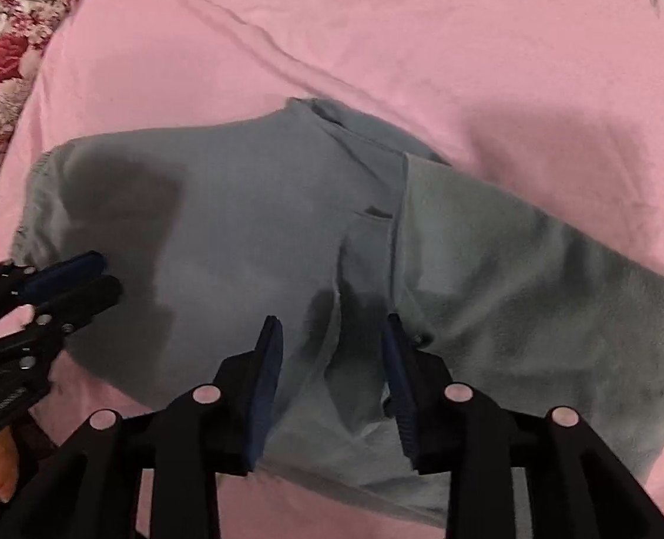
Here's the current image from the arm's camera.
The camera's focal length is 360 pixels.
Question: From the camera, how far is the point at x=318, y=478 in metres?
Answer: approximately 0.156 m

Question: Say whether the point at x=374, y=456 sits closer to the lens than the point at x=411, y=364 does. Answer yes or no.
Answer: no

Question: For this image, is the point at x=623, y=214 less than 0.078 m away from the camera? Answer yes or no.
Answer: no

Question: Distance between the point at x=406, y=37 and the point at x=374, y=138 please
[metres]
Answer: approximately 0.070 m

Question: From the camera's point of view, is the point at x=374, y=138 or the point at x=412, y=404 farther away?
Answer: the point at x=374, y=138

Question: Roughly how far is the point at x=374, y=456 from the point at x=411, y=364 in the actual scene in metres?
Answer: approximately 0.082 m

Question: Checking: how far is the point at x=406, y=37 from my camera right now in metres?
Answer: approximately 0.164 m

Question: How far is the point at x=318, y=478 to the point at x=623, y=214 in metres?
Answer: approximately 0.194 m

